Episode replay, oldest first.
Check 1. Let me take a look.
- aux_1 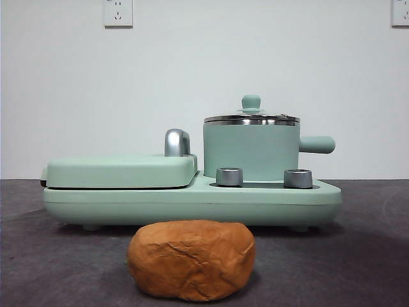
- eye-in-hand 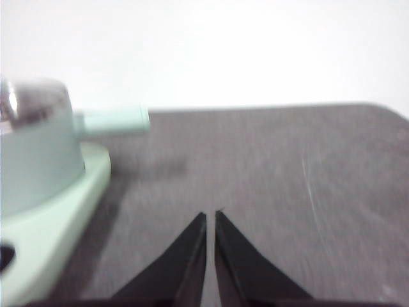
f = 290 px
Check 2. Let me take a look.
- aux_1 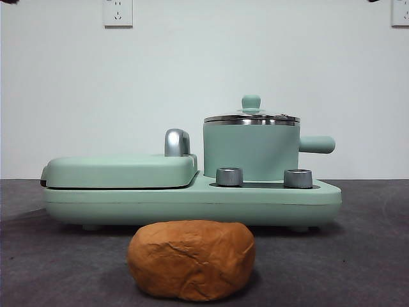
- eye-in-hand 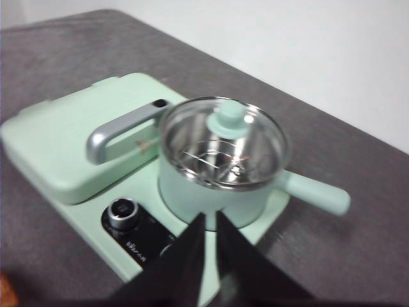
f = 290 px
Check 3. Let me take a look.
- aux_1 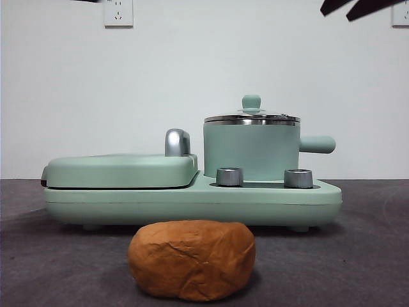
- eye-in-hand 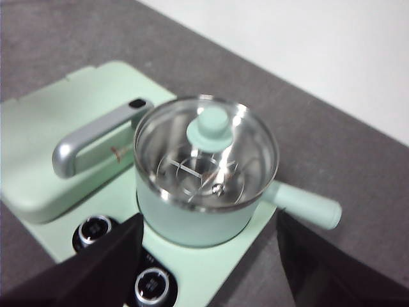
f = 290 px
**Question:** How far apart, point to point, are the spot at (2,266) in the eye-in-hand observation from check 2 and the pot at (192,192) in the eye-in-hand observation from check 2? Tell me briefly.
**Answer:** Close to 24.3 cm.

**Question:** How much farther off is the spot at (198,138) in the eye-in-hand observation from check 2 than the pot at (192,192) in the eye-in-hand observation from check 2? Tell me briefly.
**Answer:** Around 9.0 cm, I think.

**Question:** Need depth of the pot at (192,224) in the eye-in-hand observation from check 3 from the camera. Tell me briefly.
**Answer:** 28.6 cm or so.

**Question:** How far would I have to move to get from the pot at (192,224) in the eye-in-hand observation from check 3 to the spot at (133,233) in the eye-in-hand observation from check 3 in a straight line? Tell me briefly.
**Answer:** Around 18.6 cm.

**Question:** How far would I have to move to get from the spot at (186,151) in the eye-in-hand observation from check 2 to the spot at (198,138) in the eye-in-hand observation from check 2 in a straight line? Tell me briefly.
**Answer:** I'd say 2.7 cm.

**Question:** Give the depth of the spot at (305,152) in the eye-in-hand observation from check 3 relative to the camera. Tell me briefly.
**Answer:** The spot at (305,152) in the eye-in-hand observation from check 3 sits about 53.3 cm away.

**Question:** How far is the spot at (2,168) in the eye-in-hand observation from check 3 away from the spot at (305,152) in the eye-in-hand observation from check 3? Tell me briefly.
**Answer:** About 45.9 cm, straight-line.

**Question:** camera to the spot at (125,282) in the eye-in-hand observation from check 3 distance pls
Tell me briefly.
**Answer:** Approximately 10.2 cm.

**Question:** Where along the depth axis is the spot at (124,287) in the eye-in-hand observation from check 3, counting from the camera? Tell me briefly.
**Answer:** Around 10.2 cm.

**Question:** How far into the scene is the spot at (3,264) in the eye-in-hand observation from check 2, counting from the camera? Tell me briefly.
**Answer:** Roughly 33.8 cm.

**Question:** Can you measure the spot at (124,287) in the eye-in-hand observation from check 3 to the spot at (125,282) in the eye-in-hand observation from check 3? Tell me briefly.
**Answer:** Estimated: 0.2 cm.

